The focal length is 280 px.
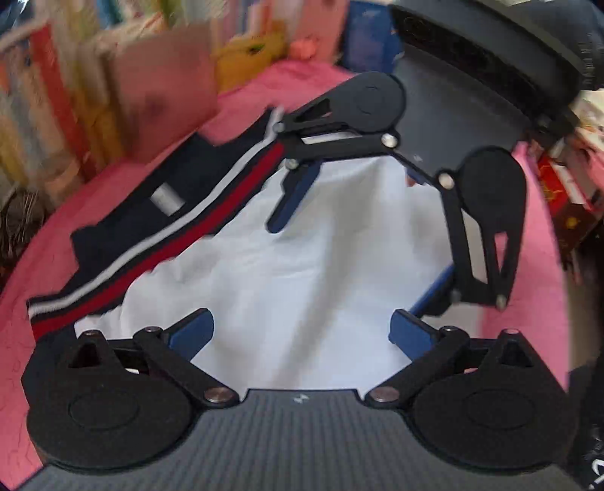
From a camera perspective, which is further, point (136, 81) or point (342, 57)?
point (342, 57)

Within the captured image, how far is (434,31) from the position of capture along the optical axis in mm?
95

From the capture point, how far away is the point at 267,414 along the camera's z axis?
5.4 cm

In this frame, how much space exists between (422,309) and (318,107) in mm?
147

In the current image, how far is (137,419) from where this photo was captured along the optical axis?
0.05 metres

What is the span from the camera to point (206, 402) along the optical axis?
0.06 metres

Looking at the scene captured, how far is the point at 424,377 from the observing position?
0.214ft

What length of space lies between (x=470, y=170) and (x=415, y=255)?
109 millimetres

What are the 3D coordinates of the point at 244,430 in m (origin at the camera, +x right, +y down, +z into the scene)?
(-0.012, 0.037, 0.049)

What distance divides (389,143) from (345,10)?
1.830ft

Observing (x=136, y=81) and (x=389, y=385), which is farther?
(x=136, y=81)

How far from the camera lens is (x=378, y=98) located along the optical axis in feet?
0.49

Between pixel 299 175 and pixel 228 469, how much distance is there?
0.583 feet

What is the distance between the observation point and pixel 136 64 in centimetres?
21.9

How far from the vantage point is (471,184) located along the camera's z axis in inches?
5.09

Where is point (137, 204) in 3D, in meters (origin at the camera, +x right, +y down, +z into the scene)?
(-0.161, -0.045, 0.240)

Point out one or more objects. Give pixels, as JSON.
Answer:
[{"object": "white shirt", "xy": [302, 272]}, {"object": "pink bedspread", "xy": [94, 196]}]

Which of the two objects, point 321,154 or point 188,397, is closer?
point 188,397
